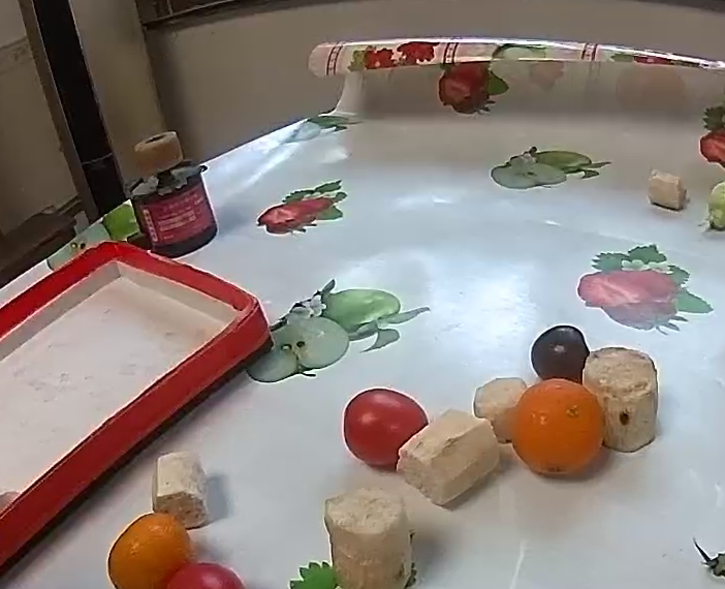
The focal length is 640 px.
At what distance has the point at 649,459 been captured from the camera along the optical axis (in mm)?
232

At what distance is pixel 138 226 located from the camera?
0.520 metres

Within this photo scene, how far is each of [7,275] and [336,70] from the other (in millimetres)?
1203

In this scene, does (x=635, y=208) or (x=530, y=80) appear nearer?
(x=635, y=208)

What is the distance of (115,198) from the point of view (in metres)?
2.005

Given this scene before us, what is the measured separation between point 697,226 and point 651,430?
0.216 m

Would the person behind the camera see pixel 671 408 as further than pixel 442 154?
No

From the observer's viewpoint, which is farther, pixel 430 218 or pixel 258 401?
pixel 430 218

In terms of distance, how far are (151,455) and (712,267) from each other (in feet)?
1.088

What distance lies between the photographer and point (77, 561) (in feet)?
0.799

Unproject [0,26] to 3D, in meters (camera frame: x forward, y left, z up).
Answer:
(1.854, 1.284, 1.016)

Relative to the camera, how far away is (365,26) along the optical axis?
5.166 feet

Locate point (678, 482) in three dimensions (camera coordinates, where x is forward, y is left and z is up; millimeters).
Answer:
(219, -123, -70)

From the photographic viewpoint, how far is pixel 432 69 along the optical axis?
0.639 metres

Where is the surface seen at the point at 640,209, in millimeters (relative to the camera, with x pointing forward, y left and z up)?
(419, -192, 67)

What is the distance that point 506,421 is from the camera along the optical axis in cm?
24.3

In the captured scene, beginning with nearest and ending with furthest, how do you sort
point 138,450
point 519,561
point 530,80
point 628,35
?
1. point 519,561
2. point 138,450
3. point 530,80
4. point 628,35

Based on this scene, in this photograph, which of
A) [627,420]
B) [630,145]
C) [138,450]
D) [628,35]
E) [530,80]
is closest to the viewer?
[627,420]

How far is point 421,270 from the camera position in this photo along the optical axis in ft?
1.268

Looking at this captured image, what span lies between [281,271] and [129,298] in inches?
4.44

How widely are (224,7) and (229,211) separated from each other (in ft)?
5.210

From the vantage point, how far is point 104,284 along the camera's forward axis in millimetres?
462

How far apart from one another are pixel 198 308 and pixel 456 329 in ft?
0.539
